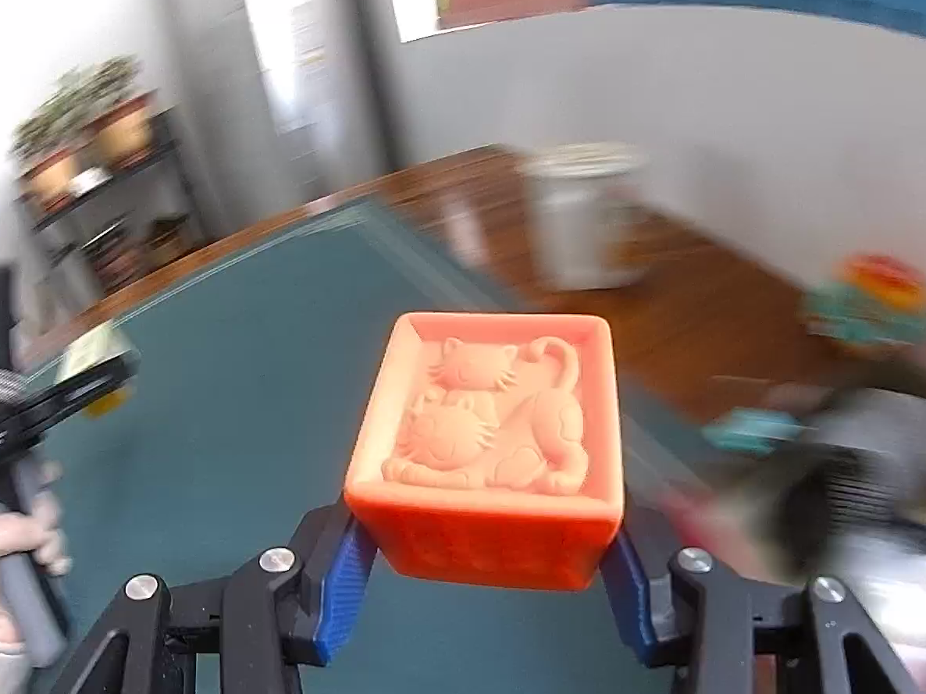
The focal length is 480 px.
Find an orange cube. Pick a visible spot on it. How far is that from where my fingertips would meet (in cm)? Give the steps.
Where the fingertips would meet: pixel (487, 476), depth ≈ 12.9 cm
Orange cube: pixel (483, 472), depth ≈ 8.5 cm
Ahead = object depth − fingertip depth = 8.5 − 12.9 = -4.4 cm
Right of the fingertips ≈ -0.1 cm
Down from the fingertips ≈ -1.3 cm
Distance = √(ahead² + right² + down²) = √((-4.4)² + (-0.1)² + (-1.3)²) = 4.6 cm
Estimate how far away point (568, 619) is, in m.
0.18
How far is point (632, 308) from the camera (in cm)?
35.2
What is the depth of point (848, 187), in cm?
26.0
